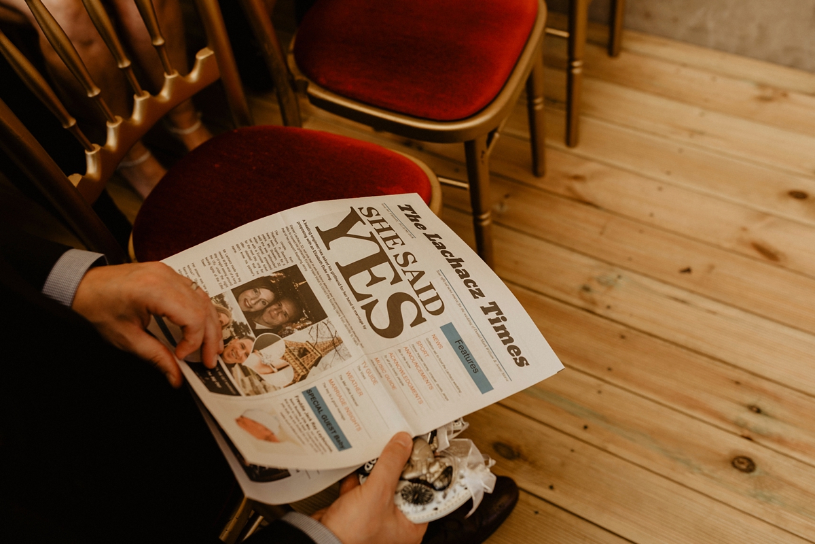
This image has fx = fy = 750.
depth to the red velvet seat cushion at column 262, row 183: 96 cm.
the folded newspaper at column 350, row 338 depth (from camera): 81 cm.
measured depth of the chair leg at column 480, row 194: 120 cm.
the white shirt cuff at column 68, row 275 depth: 79 cm.
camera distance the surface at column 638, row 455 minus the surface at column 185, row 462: 43 cm.
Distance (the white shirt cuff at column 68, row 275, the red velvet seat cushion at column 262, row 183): 27 cm.
